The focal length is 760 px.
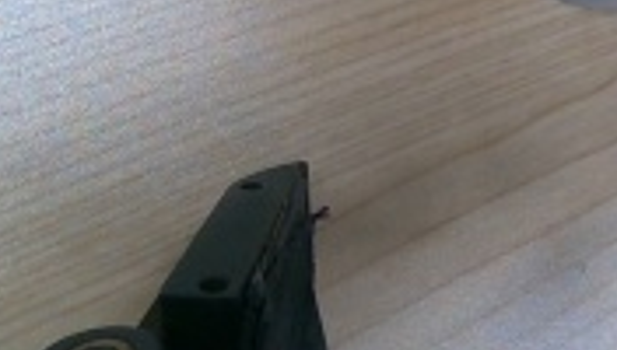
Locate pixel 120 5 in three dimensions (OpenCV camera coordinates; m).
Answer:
(-0.026, -0.024, 0.112)

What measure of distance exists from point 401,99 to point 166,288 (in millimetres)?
59

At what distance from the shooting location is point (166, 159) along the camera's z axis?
0.112 meters

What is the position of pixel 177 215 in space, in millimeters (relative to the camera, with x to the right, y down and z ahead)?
(-18, 6, 112)

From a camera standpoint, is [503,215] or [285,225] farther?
[503,215]

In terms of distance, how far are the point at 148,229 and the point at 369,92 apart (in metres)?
0.039

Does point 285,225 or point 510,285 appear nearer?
point 285,225

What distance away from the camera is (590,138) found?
13.1 cm

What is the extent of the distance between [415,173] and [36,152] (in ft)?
0.181

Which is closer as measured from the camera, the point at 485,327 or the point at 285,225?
the point at 285,225

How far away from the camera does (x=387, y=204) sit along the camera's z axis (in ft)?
0.396

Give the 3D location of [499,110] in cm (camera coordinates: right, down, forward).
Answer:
(3.3, -1.1, 12.6)

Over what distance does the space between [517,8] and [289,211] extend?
63 millimetres

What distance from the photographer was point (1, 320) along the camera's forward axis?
0.106 m

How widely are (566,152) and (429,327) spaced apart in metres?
0.039

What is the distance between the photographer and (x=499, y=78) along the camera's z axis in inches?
4.99

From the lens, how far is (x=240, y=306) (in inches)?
2.87

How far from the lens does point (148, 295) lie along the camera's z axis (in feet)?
0.364

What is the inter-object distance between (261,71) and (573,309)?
67mm

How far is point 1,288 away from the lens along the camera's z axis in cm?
10.6

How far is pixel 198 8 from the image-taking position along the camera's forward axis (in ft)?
0.376
